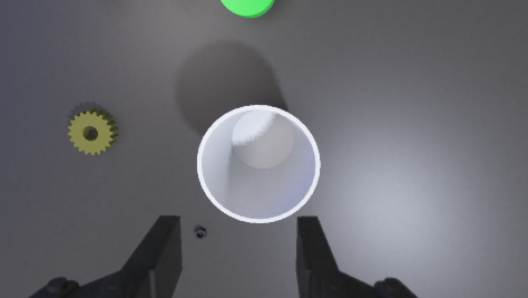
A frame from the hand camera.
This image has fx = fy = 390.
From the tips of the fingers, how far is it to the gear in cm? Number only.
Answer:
23.9
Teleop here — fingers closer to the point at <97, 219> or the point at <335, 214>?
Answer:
point at <335, 214>
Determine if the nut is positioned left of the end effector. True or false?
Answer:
true
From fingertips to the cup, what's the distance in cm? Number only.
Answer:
19.5
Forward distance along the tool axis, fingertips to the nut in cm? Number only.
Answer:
19.2
